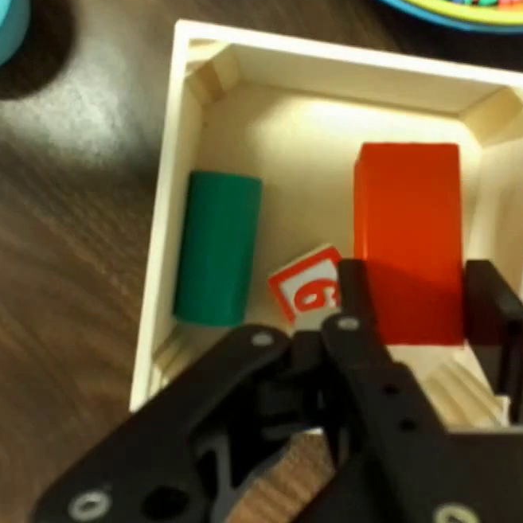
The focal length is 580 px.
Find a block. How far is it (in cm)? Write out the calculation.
Pixel: (408, 213)
Edges: (406, 143), (409, 344)
Size in pixels = √((409 − 406)² + (344 − 143)²) = 201 px
Physical size ≈ 5.8 cm
Distance from the camera = focal length × physical size ÷ size in pixels = 580 × 5.8 ÷ 201 = 16.7 cm
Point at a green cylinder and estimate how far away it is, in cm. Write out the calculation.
Pixel: (224, 195)
Edges: (207, 324), (227, 174)
Size in pixels = √((227 − 207)² + (324 − 174)²) = 151 px
Physical size ≈ 5.8 cm
Distance from the camera = focal length × physical size ÷ size in pixels = 580 × 5.8 ÷ 151 = 22.3 cm
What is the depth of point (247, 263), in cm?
23.4
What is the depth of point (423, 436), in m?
0.085
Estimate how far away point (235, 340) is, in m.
0.119
